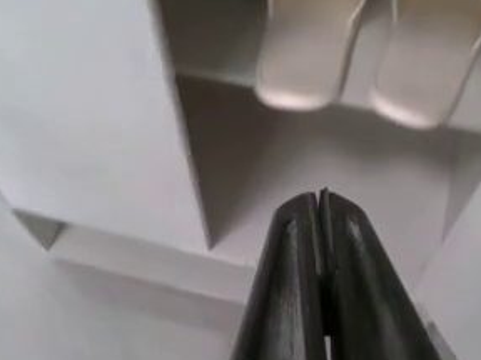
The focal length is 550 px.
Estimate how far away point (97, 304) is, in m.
0.854
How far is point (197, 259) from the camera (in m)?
0.841
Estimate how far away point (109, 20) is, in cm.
39.8
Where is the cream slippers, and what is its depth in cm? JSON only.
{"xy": [313, 29], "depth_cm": 52.3}
